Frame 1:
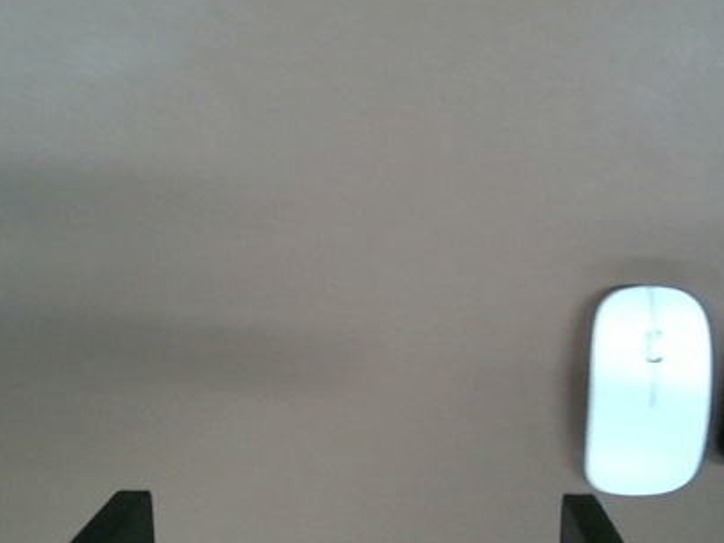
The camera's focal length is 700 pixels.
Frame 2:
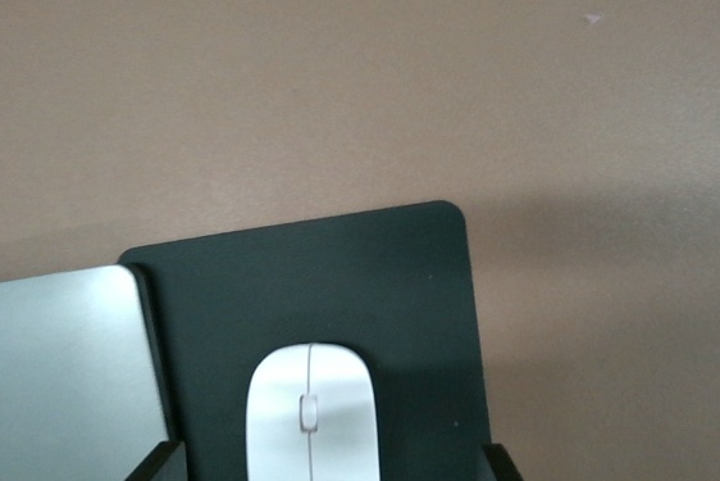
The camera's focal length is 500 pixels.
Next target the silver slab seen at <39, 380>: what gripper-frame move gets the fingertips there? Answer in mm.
142 to the left, 11 up, 68 forward
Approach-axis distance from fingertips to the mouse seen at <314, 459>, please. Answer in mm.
50
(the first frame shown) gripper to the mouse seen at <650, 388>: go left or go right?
right
